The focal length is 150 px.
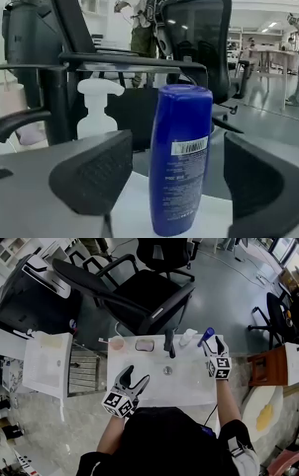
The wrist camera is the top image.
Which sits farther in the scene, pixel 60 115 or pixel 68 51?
pixel 68 51

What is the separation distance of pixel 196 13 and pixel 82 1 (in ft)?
8.010

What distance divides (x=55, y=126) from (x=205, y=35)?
79.7 centimetres

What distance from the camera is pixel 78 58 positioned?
0.890 feet

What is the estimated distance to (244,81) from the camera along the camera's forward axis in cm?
85.6

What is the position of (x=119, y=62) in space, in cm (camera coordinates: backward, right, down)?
(-29.0, -6.4, -10.9)

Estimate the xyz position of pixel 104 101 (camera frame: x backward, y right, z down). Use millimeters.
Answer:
(-169, -50, -18)

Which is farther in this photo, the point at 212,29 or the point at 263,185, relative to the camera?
the point at 212,29

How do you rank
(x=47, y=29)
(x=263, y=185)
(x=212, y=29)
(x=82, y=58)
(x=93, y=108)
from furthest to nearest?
1. (x=47, y=29)
2. (x=212, y=29)
3. (x=82, y=58)
4. (x=93, y=108)
5. (x=263, y=185)

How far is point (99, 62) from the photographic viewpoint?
282 mm

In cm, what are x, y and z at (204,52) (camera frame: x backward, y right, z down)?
(-76.7, 31.8, -38.0)

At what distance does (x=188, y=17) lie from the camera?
69.0 cm

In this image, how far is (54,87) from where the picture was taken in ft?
0.647

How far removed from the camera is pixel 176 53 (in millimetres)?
939

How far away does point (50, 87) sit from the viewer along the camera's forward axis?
19.6 cm

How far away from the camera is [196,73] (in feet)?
1.181

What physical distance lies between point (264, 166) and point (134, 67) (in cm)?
29.5

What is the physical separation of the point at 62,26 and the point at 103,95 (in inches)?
8.97

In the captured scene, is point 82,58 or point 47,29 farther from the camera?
point 47,29

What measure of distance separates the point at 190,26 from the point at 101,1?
8.690 feet

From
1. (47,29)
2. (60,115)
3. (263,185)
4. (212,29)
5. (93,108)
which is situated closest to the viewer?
(263,185)

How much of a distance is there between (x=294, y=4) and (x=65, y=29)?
5.997 meters

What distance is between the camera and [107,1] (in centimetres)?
240.4
